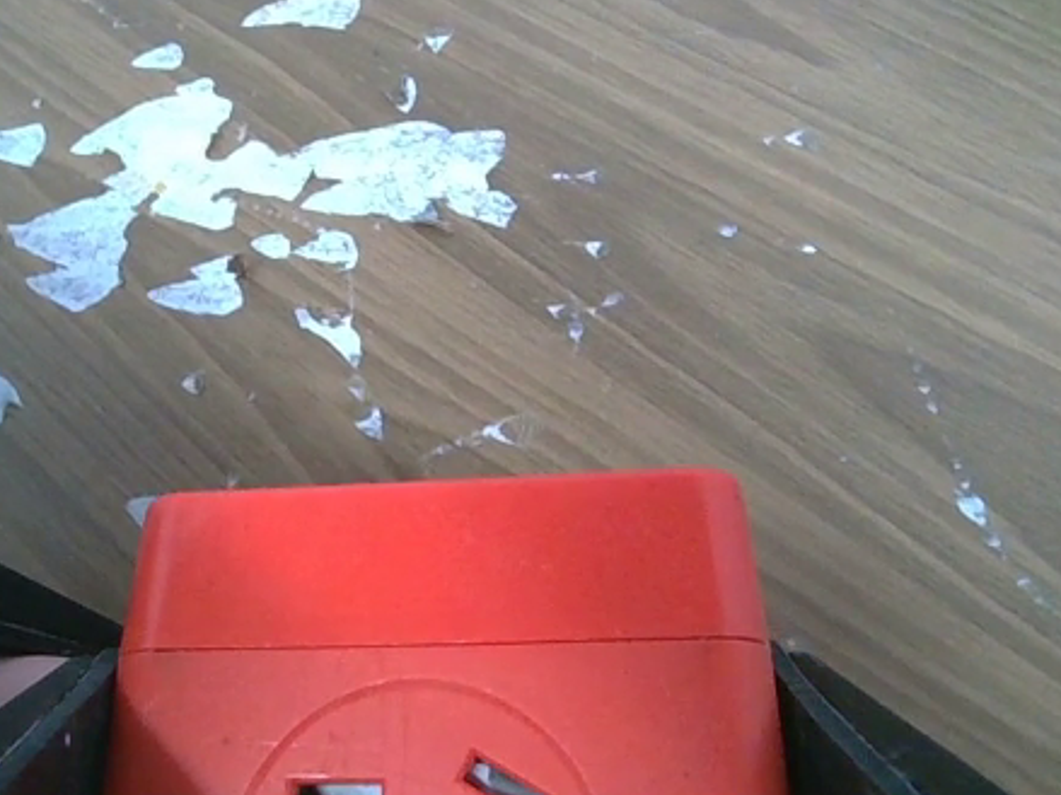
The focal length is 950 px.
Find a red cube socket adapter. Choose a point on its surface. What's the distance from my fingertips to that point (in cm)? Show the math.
Where the fingertips would meet: pixel (436, 715), depth ≈ 9.6 cm
Red cube socket adapter: pixel (441, 723), depth ≈ 7.9 cm
Ahead = object depth − fingertip depth = 7.9 − 9.6 = -1.7 cm
Right of the fingertips ≈ 0.0 cm
Down from the fingertips ≈ -0.5 cm
Distance = √(ahead² + right² + down²) = √((-1.7)² + 0.0² + (-0.5)²) = 1.8 cm
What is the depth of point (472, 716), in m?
0.079
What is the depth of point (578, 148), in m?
0.194
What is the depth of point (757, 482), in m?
0.155
